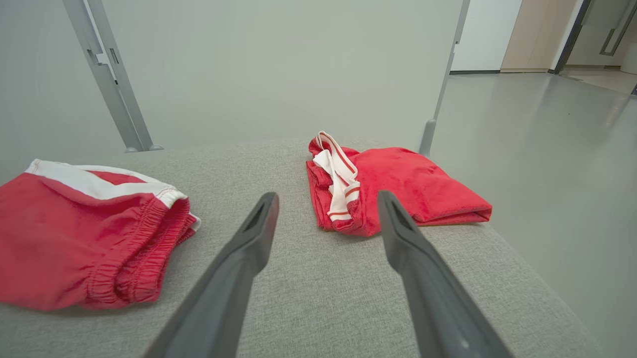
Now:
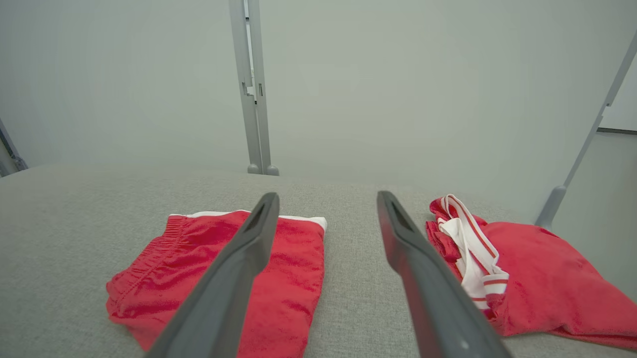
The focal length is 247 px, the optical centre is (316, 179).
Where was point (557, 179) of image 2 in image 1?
[427, 115]
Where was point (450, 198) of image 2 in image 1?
[322, 134]
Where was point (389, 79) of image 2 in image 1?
[264, 32]
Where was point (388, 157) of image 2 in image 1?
[281, 115]
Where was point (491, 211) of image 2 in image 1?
[367, 144]
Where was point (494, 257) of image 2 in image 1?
[354, 172]
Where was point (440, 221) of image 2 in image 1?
[315, 157]
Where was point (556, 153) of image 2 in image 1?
[422, 90]
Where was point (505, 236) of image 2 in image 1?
[369, 158]
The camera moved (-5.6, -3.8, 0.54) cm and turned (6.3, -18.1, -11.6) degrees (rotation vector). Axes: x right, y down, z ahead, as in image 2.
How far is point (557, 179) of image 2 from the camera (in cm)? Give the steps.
Match in image 1: (427, 115)
Lens distortion: too large to triangulate
Estimated depth ≈ 76.1 cm
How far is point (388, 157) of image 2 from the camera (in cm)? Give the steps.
Match in image 1: (281, 115)
Lens distortion: small
Corrected for the turn = (281, 115) rotated by (-6.3, 18.1, 11.6) degrees = (370, 145)
Shift in x = 370 - 388 = -18 px
Pixels from centre = 370 - 316 = 54 px
Depth = (focal length × move right - pixels from centre × move ahead) / shift = (247 × (-5.6) - 54 × 0.54) / (-18) = (-1383.2 - 29.16) / (-18) = -1412.36 / (-18) = 78.5 cm
